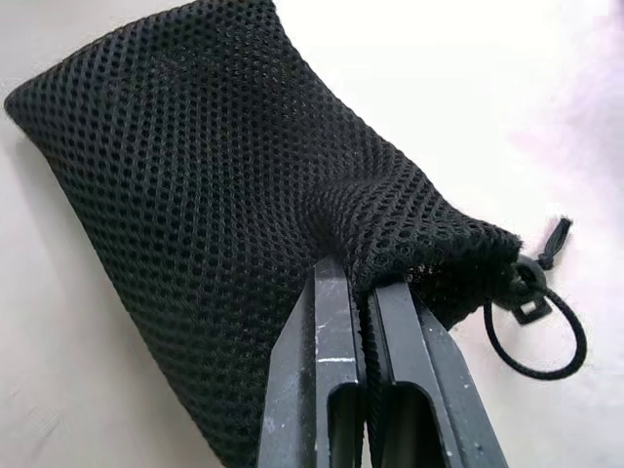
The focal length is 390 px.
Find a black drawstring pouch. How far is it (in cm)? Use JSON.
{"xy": [213, 170], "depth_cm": 11.3}
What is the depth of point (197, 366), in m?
0.090
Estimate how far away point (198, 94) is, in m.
0.117
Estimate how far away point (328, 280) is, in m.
0.074
